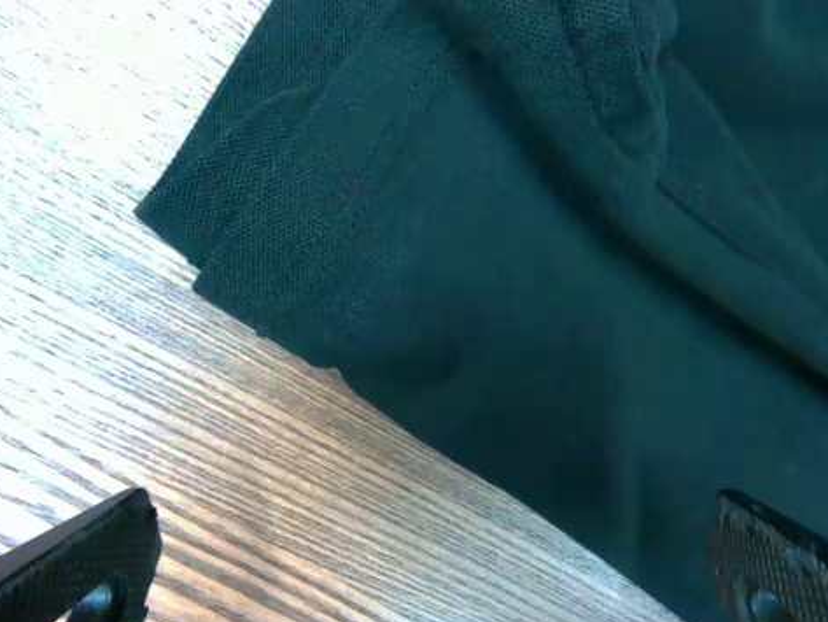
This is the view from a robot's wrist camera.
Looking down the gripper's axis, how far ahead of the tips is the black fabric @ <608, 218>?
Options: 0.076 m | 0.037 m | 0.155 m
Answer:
0.076 m
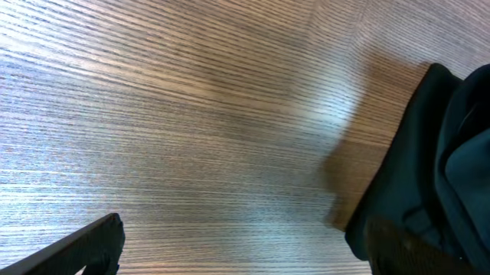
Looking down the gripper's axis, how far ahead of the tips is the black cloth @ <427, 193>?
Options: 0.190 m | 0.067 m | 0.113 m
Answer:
0.113 m
